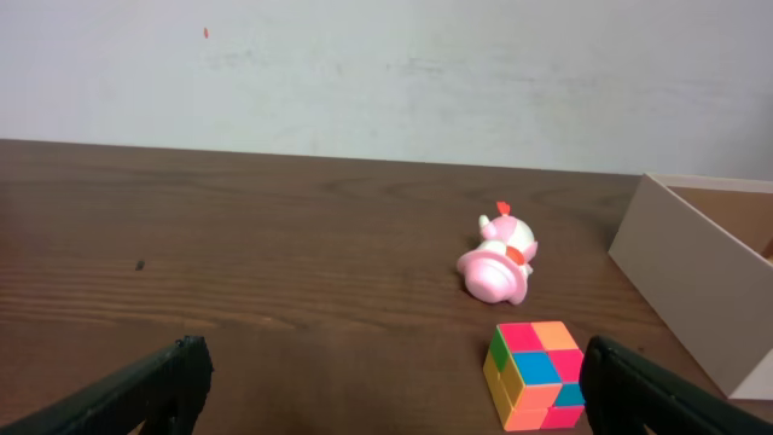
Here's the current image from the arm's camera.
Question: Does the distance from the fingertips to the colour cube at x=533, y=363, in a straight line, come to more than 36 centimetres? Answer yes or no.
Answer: no

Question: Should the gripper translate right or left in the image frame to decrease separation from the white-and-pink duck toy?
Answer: right

